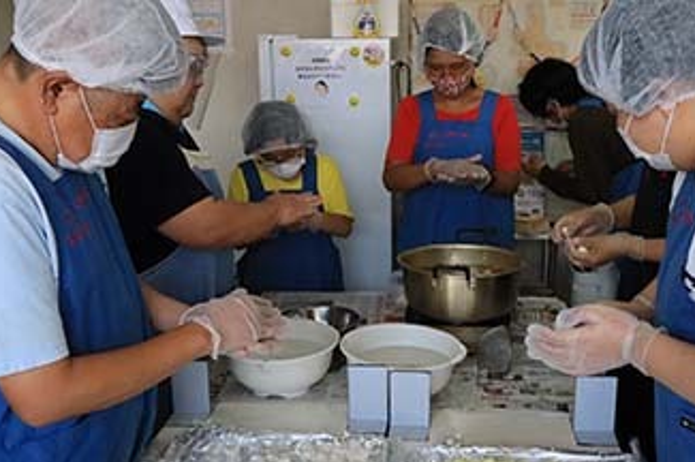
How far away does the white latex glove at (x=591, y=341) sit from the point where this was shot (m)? 1.69 m.
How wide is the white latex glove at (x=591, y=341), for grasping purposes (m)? 0.11 m.
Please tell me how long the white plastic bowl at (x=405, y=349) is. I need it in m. 0.25 m.
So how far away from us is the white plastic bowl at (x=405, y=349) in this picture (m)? 2.13 m.
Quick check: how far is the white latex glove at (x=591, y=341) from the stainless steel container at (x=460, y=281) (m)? 0.55 m.
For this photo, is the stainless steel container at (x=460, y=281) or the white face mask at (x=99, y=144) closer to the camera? The white face mask.
